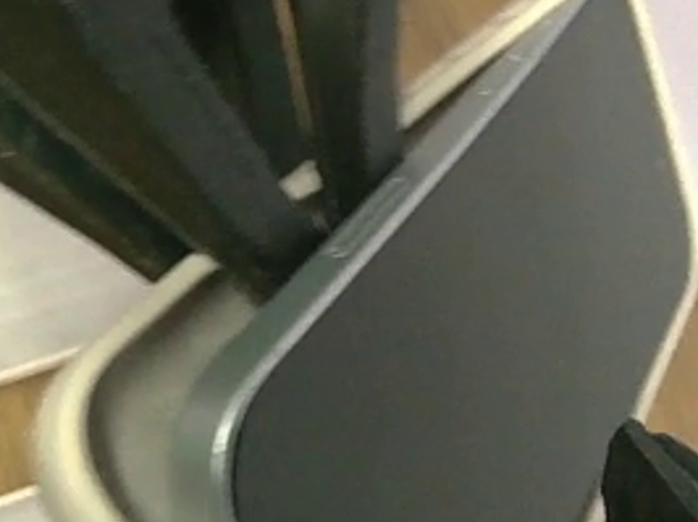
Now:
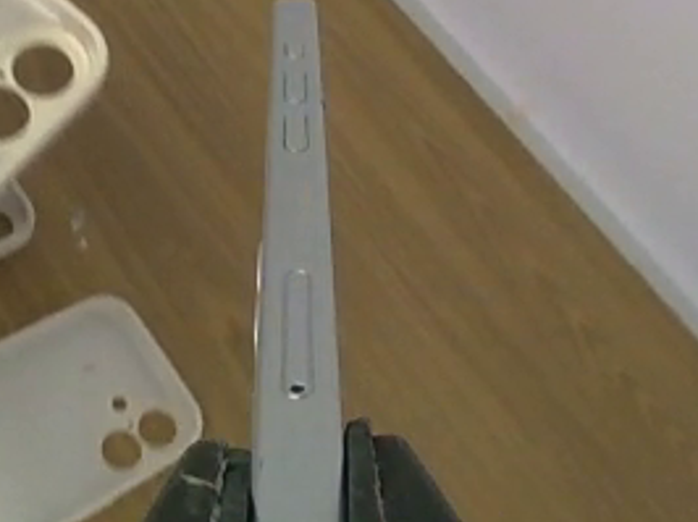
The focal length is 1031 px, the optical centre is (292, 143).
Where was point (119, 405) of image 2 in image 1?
hidden
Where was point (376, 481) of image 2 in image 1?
on the gripper
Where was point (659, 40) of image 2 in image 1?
out of view
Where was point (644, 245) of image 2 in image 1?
out of view
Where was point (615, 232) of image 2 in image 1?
out of view
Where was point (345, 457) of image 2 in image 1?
on the gripper
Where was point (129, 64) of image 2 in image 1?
hidden
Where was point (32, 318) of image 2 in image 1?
hidden
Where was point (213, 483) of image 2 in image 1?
on the gripper
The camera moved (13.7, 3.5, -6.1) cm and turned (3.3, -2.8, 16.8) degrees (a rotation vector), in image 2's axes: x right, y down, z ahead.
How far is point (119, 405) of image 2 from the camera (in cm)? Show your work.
Match in image 1: hidden, so can't triangulate
Depth by eye ≈ 41.2 cm
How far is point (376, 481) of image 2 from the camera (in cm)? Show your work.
Match in image 1: it moves with the camera, so can't triangulate
Depth by eye ≈ 8.0 cm
